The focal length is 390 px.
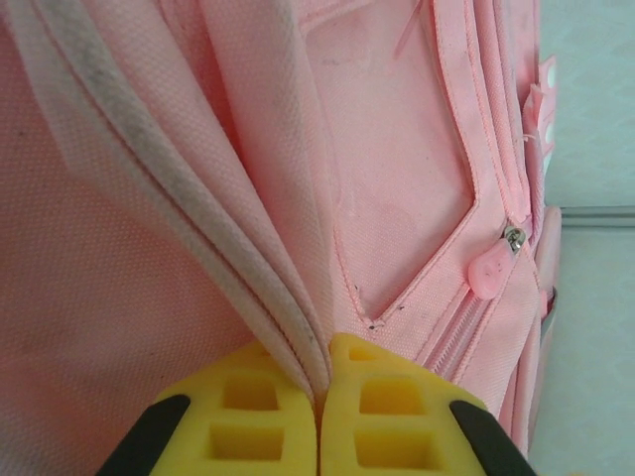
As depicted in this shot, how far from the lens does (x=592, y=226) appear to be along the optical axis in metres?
0.671

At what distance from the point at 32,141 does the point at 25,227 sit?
16 millimetres

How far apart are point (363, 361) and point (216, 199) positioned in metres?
0.043

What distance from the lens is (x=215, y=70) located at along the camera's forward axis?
0.078m

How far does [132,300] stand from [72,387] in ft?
0.068

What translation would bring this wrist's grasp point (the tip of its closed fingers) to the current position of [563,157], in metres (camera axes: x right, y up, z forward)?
(0.356, 0.145, 0.456)

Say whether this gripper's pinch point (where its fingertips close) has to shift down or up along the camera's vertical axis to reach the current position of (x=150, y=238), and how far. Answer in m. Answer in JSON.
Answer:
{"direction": "up", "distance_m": 0.030}

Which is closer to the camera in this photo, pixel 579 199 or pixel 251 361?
pixel 251 361

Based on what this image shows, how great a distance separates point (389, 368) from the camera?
0.075m

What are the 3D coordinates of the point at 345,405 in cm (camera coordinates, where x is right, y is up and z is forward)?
(0.5, -2.8, 6.3)

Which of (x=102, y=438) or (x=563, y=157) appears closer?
(x=102, y=438)

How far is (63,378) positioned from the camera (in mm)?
76

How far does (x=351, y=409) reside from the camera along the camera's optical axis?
2.44 inches

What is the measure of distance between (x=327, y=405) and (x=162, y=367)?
0.040 m

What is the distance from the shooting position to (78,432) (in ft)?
0.256

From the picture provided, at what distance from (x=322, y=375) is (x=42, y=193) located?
0.200ft

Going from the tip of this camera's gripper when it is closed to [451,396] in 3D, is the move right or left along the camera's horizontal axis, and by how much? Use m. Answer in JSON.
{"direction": "right", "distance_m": 0.022}

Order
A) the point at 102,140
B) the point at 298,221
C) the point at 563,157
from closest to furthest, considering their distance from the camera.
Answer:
the point at 102,140, the point at 298,221, the point at 563,157

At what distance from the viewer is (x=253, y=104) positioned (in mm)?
75

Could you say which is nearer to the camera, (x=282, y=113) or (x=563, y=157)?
(x=282, y=113)

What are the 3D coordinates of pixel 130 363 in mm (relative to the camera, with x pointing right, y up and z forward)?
(-39, -27, 81)

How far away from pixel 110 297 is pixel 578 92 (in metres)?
0.516

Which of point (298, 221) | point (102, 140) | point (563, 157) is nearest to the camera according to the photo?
point (102, 140)

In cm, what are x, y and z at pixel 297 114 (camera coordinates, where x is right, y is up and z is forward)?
(-0.4, 2.4, 7.5)

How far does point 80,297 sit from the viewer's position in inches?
2.99

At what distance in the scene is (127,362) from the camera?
8.1 cm

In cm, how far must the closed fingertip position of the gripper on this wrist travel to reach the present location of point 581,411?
68.8
